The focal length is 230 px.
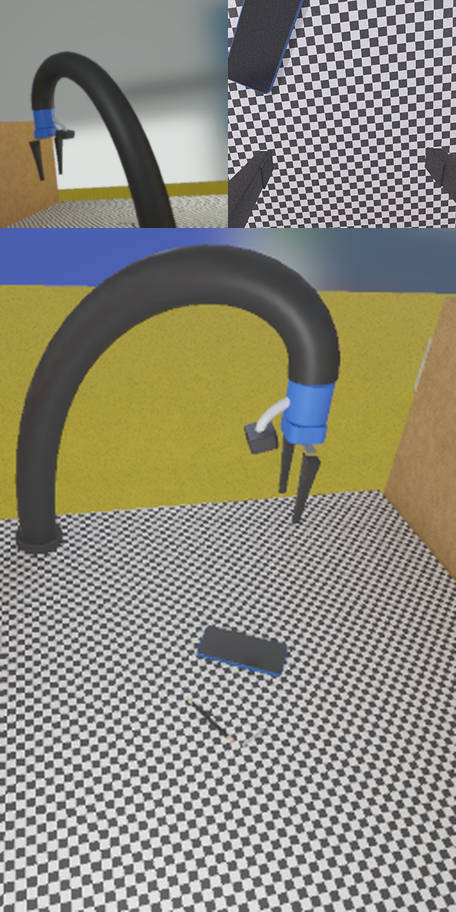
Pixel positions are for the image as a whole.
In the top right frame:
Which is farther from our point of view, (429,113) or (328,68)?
(429,113)

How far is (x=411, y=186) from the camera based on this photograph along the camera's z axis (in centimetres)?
38.8

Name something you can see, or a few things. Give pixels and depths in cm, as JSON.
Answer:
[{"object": "phone", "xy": [260, 42], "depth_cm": 30.9}]

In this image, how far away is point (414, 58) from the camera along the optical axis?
33.0 cm

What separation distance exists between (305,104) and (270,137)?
3.11 inches

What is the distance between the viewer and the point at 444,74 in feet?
1.107

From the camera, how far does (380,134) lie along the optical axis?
1.183 ft

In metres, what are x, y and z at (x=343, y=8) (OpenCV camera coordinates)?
(0.002, -0.140, 0.308)

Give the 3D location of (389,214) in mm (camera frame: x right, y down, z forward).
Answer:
(81, 172, 403)

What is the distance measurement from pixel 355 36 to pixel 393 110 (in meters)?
0.120

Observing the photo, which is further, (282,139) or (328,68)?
(282,139)

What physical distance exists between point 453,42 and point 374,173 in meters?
0.225

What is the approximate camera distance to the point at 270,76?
32.2 centimetres

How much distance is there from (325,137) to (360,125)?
0.058 m

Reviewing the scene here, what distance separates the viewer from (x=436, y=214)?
40.5 cm

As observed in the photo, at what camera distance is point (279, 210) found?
15.58 inches

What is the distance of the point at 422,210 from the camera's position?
1.318 ft
